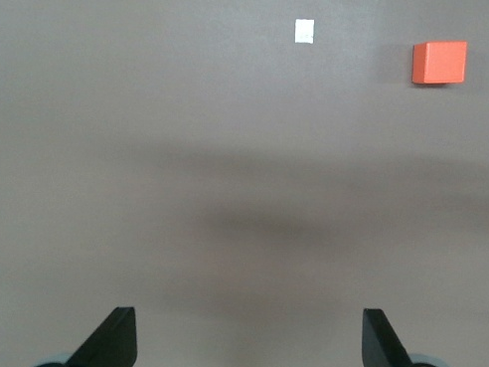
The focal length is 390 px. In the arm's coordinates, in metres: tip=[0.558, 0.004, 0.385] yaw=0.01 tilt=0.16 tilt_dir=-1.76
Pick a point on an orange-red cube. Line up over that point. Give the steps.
Orange-red cube: pixel (437, 60)
Spot straight below the gripper: (276, 147)
Offset right in the image ≈ 0.200 m
Offset up in the image ≈ 0.113 m
Image right, in the arm's axes = (cos(yaw), sin(yaw)) = (cos(0.01), sin(0.01)) = (1.000, 0.010)
Image up, in the arm's axes = (-sin(yaw), cos(yaw)) = (-0.010, 1.000)
Move = offset right × image right + offset up × image up = 0.200 × (1.000, 0.010) + 0.113 × (-0.010, 1.000) = (0.199, 0.115) m
Goal = tip + move = (0.558, 0.004) + (0.199, 0.115) = (0.757, 0.119) m
Length of the move = √(0.199² + 0.115²) = 0.230 m
Lined up before the move (within 0.02 m)? 0.230 ≥ 0.02, so no
